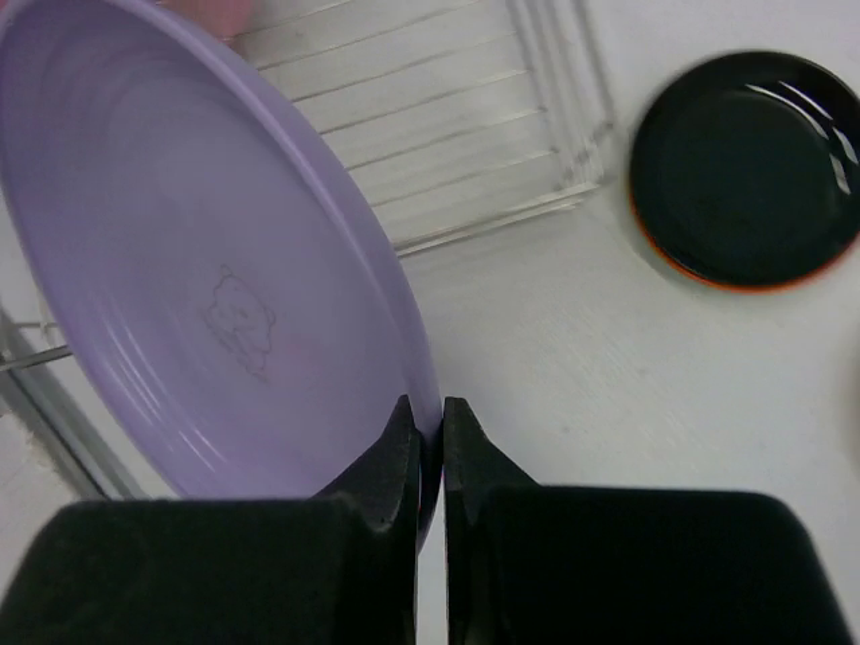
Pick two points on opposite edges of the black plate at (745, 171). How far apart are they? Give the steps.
True size ≈ 14.8 cm
Edges: (744, 53), (744, 286)
Apparent size = 286 − 53 = 233 px
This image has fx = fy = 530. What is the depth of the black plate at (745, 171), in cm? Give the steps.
Depth = focal length × true size ÷ apparent size = 530 × 14.8 ÷ 233 = 33.7 cm
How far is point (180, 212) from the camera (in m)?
0.17
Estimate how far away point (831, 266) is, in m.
0.32
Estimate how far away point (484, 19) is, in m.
0.38
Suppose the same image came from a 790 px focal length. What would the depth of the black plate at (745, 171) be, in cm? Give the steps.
Depth = focal length × true size ÷ apparent size = 790 × 14.8 ÷ 233 = 50.2 cm
